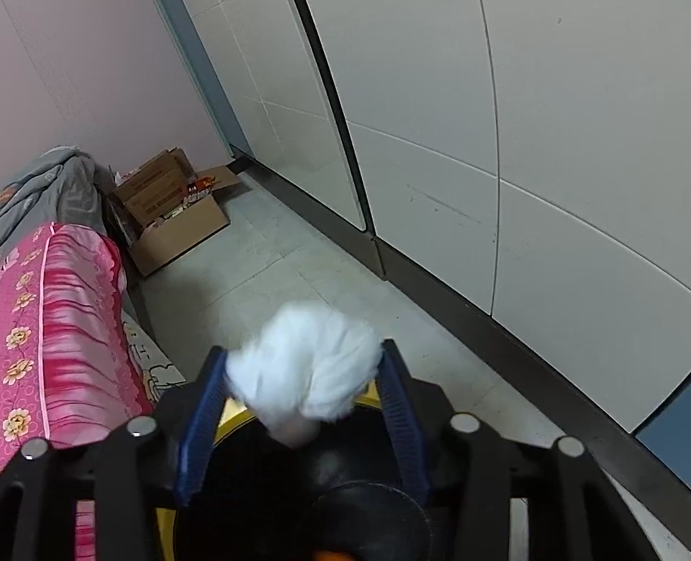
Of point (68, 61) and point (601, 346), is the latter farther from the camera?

No.

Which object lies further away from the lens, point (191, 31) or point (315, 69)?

Point (191, 31).

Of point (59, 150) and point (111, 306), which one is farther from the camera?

Point (59, 150).

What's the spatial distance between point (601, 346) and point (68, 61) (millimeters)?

1931mm.

